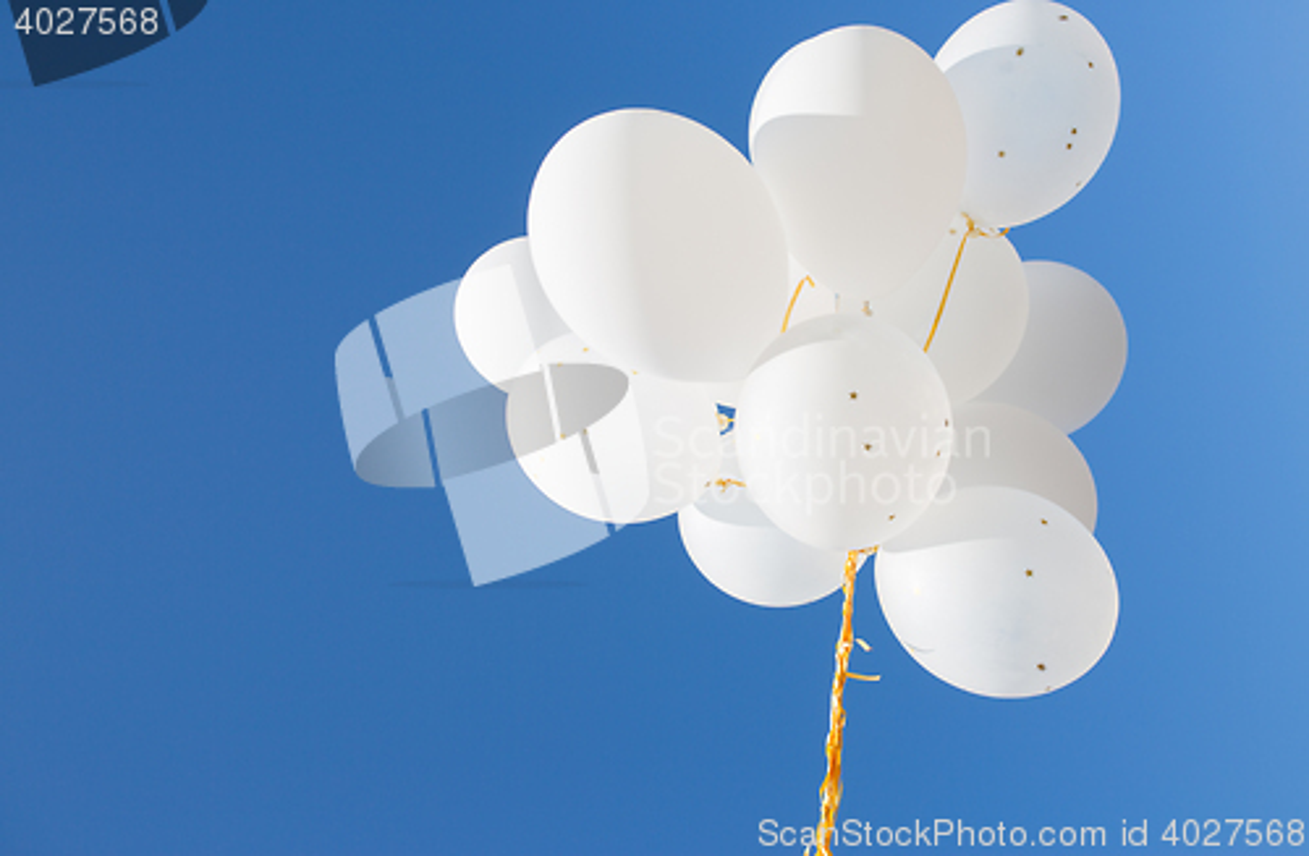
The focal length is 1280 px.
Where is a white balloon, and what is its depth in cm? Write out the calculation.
Position in the image: (860, 155)
Edges: (844, 27), (878, 294)
Size in pixels = √((878 − 844)² + (294 − 27)²) = 269 px
Actual size ≈ 31.0 cm
Depth = focal length × actual size ÷ size in pixels = 1280 × 31.0 ÷ 269 = 147.5 cm
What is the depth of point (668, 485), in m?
1.663
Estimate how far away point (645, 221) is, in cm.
136.6
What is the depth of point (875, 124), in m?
1.443
